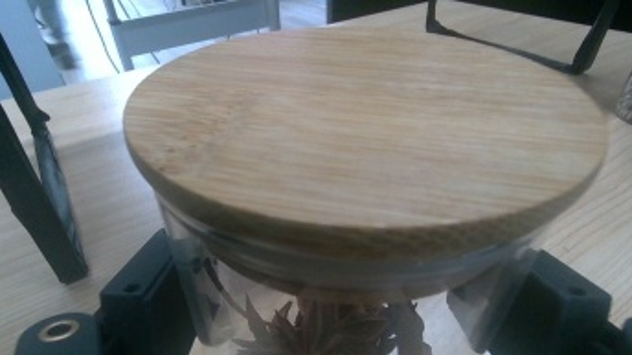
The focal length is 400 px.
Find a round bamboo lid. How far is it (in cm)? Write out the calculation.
Pixel: (357, 144)
Opposite edges: (126, 133), (603, 156)
Apparent size = √((603 − 126)² + (156 − 133)²) = 478 px
Physical size ≈ 7.1 cm
Depth = focal length × physical size / apparent size = 400 × 7.1 / 478 = 5.9 cm
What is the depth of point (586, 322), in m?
0.070
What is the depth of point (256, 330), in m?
0.066
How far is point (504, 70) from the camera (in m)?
0.082
